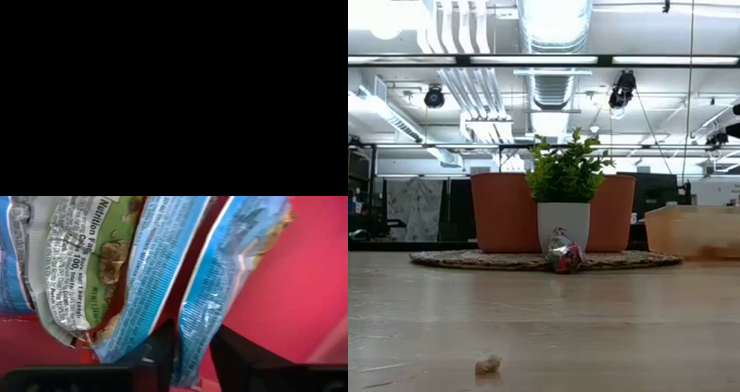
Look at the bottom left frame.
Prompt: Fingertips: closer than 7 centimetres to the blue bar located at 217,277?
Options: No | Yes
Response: Yes

